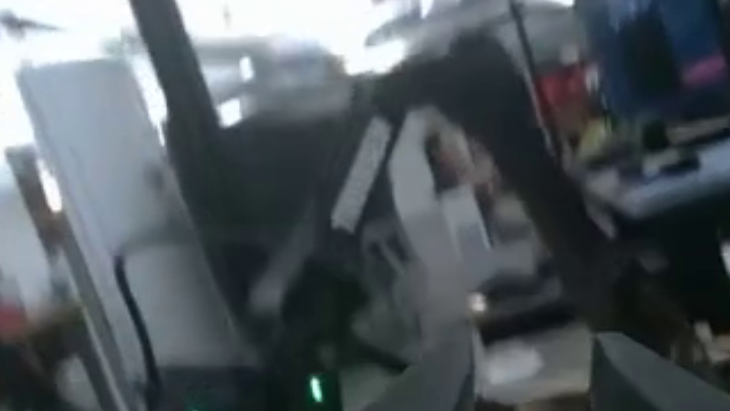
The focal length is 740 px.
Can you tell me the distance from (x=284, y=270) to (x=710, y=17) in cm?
103.0

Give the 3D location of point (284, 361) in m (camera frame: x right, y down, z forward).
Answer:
(-0.055, 0.111, 0.532)

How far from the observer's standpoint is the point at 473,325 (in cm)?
111.9

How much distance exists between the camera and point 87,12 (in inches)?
165.47

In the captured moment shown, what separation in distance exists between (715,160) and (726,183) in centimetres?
19.9

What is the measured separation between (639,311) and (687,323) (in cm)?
6.9

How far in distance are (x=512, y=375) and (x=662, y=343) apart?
0.977ft

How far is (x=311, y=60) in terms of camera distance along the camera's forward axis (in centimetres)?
432.7

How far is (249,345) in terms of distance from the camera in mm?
543

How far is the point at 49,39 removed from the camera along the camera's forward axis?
4.16 metres

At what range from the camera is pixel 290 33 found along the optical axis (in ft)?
14.18

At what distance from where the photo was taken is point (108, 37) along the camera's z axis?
423.0 cm

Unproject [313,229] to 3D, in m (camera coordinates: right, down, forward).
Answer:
(-0.036, 0.018, 0.567)

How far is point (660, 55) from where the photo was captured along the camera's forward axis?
139.3 centimetres

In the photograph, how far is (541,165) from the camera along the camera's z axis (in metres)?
0.67

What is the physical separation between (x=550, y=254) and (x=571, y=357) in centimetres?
29.8

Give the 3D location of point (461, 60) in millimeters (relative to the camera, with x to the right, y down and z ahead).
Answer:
(84, -122, 627)

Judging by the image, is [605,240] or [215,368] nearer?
[215,368]

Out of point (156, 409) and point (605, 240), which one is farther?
point (605, 240)

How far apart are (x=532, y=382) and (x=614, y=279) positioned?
0.26 meters
